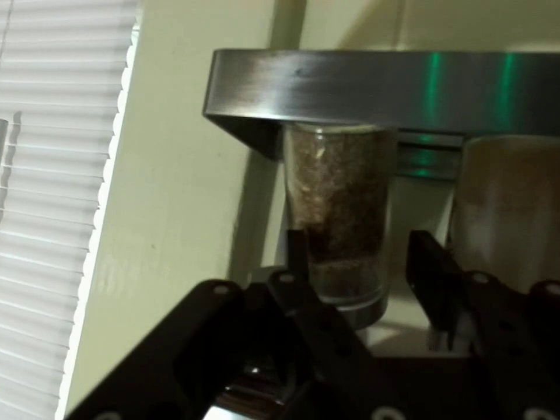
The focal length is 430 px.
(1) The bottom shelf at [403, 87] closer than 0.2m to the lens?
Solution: yep
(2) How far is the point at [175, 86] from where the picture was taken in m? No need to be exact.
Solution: The photo places the point at [175, 86] at a depth of 0.24m.
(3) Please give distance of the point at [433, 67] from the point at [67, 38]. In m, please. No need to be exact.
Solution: Measured point to point, the point at [433, 67] and the point at [67, 38] are 0.39m apart.
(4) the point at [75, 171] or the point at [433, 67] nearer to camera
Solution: The point at [75, 171] and the point at [433, 67] differ in depth, and the closer of them is the point at [433, 67].
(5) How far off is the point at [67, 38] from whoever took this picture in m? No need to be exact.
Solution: The distance from the camera to the point at [67, 38] is 0.41m.
